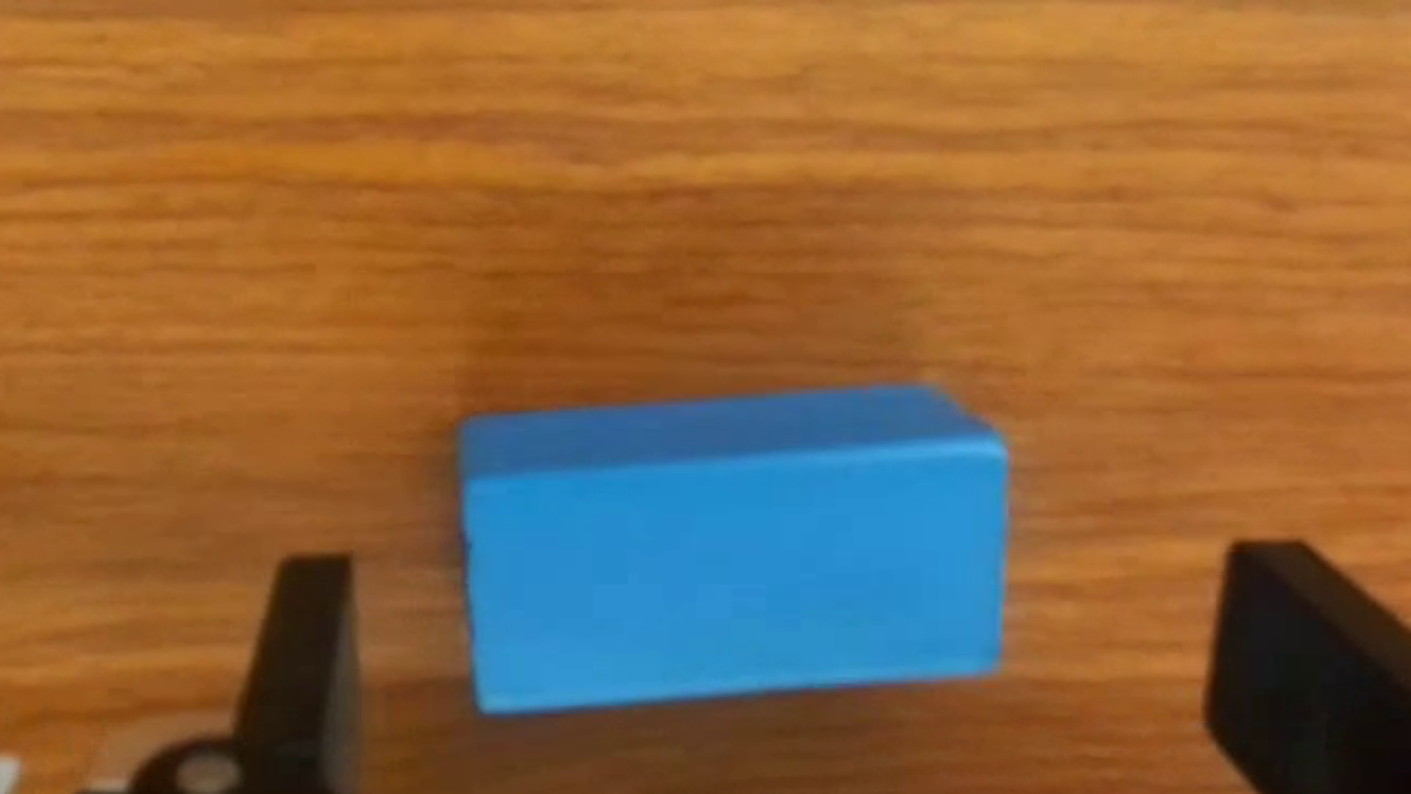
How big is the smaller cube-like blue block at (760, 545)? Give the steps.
True size ≈ 5.9 cm
Opposite edges: (467, 567), (1005, 527)
Size in pixels = √((1005 − 467)² + (567 − 527)²) = 539 px
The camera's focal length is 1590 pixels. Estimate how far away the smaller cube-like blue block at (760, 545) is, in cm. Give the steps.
Depth = focal length × true size / size in pixels = 1590 × 5.9 / 539 = 17.4 cm
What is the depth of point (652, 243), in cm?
19.9
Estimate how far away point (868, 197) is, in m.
0.20
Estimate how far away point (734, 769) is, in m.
0.22
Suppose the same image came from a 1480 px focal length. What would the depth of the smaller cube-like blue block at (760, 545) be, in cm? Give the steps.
Depth = focal length × true size / size in pixels = 1480 × 5.9 / 539 = 16.2 cm
